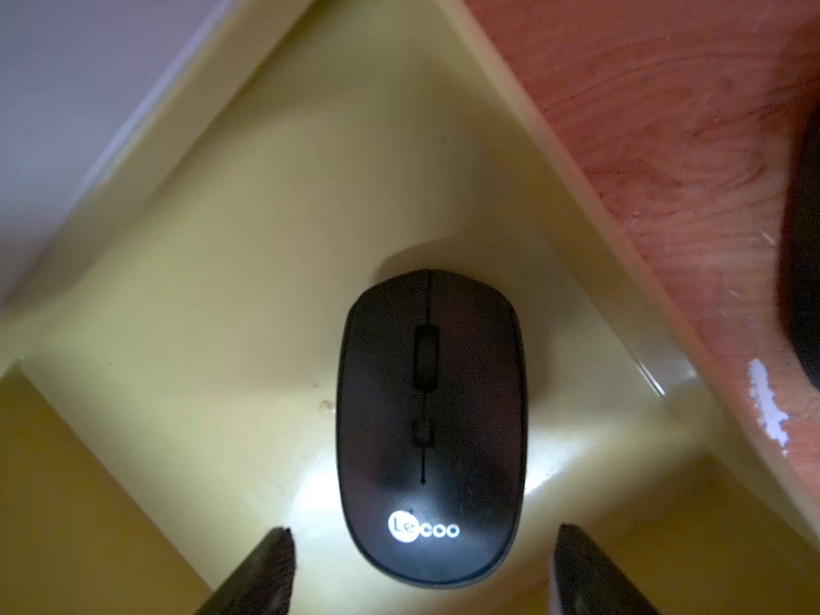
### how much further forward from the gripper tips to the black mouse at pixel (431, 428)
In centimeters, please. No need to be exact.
Moving straight along its axis, the tool tip reaches the level of the black mouse at pixel (431, 428) after 2 cm.

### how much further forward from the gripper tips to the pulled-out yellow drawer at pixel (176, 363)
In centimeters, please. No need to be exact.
Moving straight along its axis, the tool tip reaches the level of the pulled-out yellow drawer at pixel (176, 363) after 7 cm.

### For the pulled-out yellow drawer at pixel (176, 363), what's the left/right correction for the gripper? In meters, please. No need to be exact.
Laterally, the pulled-out yellow drawer at pixel (176, 363) lies away from the gripper tips by 0.10 m left.

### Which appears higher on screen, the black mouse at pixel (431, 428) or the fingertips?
In the image, the black mouse at pixel (431, 428) appears higher than the fingertips.

